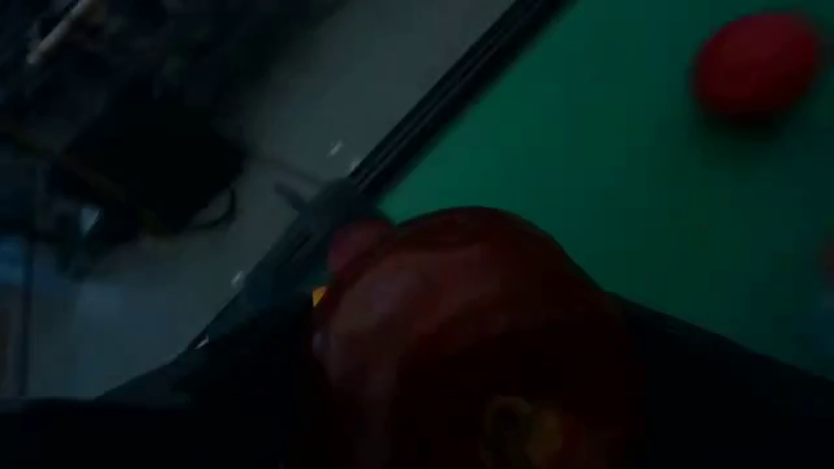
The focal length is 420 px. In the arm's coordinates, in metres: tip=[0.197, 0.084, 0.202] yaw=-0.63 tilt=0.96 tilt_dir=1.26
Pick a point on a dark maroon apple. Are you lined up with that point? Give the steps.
Dark maroon apple: pixel (469, 339)
Going straight down, the gripper lands at: (459, 312)
Gap right in the picture ≈ 0.012 m
Gap up in the picture ≈ -0.017 m
Picture right, in the arm's axes = (cos(yaw), sin(yaw)) = (cos(-0.63), sin(-0.63)) = (0.808, -0.589)
Picture up, in the arm's axes = (-sin(yaw), cos(yaw)) = (0.589, 0.808)
Move = gap right · picture right + gap up · picture up = 0.012 · (0.808, -0.589) + (-0.017) · (0.589, 0.808) = (0.000, -0.021) m
New position = tip + move = (0.197, 0.084) + (0.000, -0.021) = (0.197, 0.063) m
Length of the move = √(0.000² + (-0.021)²) = 0.021 m
Lined up (within 0.02 m)? 0.021 ≥ 0.02, so no
